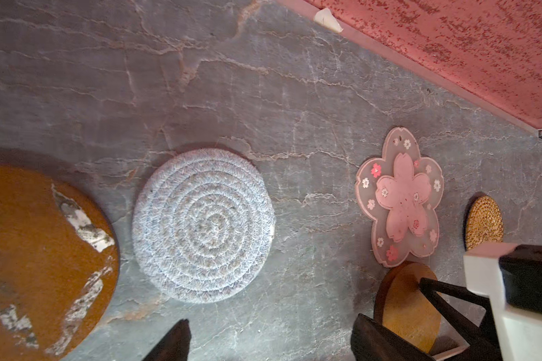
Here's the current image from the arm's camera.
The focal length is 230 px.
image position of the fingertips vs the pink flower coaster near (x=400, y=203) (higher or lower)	lower
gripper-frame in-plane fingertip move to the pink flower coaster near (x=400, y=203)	154 millimetres right and 37 millimetres down
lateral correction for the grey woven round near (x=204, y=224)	49 millimetres left
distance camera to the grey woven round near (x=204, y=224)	171 millimetres
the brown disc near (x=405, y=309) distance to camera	258 millimetres
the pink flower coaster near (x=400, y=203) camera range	272 millimetres
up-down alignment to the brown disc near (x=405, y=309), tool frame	131 millimetres down
